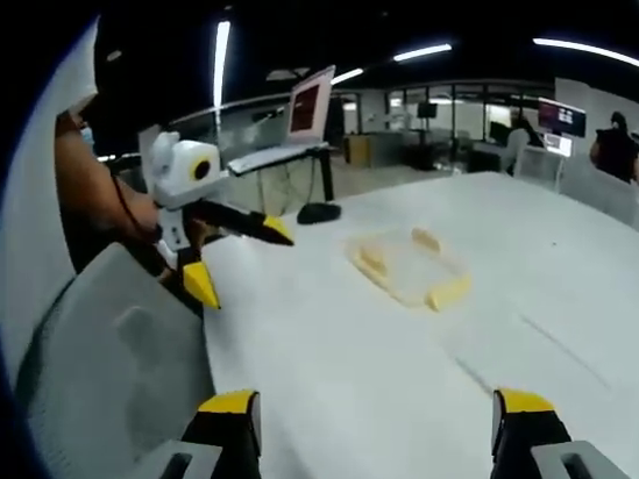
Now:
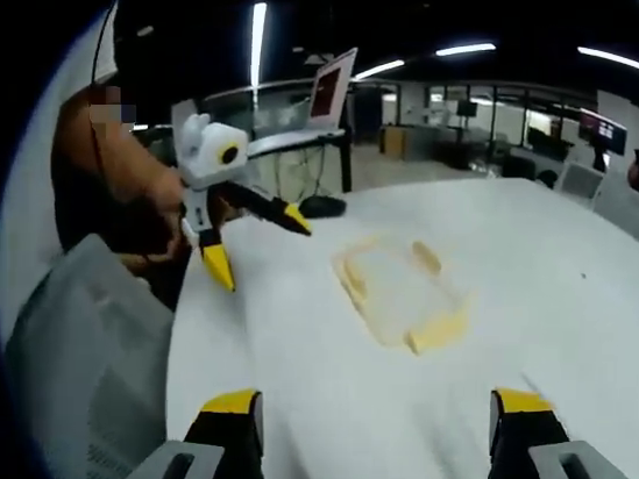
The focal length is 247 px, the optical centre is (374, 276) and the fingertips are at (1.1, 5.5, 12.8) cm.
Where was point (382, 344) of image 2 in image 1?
[405, 306]
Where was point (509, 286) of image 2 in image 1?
[497, 257]
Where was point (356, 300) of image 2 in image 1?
[376, 278]
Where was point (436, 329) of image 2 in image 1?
[448, 292]
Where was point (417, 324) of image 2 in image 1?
[432, 289]
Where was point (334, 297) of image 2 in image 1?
[352, 280]
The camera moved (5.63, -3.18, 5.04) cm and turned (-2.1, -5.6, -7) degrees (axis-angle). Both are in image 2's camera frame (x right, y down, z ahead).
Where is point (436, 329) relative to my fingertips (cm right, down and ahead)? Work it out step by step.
Match in image 1: (448, 292)
Lens distortion: small
Without the rotation = (448, 292) rotated by (2.1, 5.6, 7) degrees = (473, 294)
Shift in x = 473 - 436 = 37 px
Pixels from centre = 473 - 374 = 99 px
Depth = (focal length * move right - pixels from centre * move ahead) / shift = (247 * 5.63 - 99 * 5.04) / 37 = (1390.61 - 498.96) / 37 = 891.65 / 37 = 24.1 cm
Right of the camera: about 6.2 cm
Down from the camera: about 5.4 cm
From the fingertips = (right, down, depth) - fingertips = (6.2, 5.4, 24.1) - (1.1, 5.5, 12.8) = (5.1, -0.1, 11.3) cm
If I closed now, would that point be between the fingertips? no
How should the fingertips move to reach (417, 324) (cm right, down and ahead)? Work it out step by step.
Match in image 1: (432, 289)
Lens distortion: small
Without the rotation = (432, 289) rotated by (2.1, 5.6, 7) degrees = (456, 289)
Shift in x = 456 - 417 = 39 px
Pixels from centre = 456 - 374 = 82 px
Depth = (focal length * move right - pixels from centre * move ahead) / shift = (247 * 5.63 - 82 * 5.04) / 39 = (1390.61 - 413.28) / 39 = 977.33 / 39 = 25.1 cm
Right of the camera: about 4.4 cm
Down from the camera: about 5.1 cm
From the fingertips = (right, down, depth) - fingertips = (4.4, 5.1, 25.1) - (1.1, 5.5, 12.8) = (3.3, -0.4, 12.3) cm
If I closed now, would that point be between the fingertips? no
